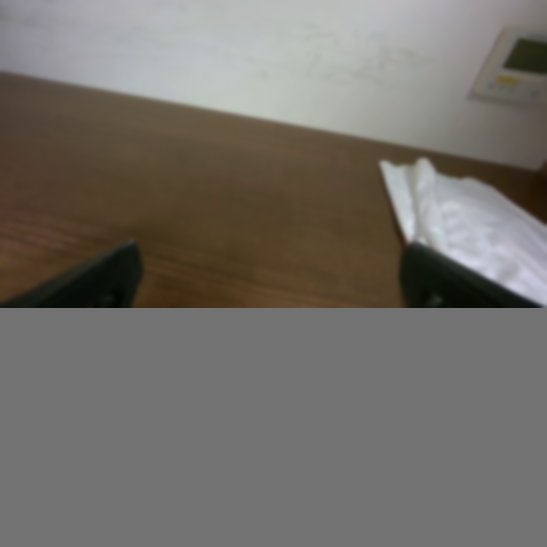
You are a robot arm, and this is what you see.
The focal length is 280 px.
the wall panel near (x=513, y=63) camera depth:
522 mm
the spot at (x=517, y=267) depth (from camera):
322 mm
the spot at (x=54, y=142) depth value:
434 mm
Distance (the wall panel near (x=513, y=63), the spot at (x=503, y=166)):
236 mm
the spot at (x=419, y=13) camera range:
507 mm
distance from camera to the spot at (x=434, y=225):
354 mm
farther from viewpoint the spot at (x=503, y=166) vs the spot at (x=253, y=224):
the spot at (x=503, y=166)
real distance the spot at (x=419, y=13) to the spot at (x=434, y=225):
388 mm
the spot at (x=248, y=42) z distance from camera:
565 mm
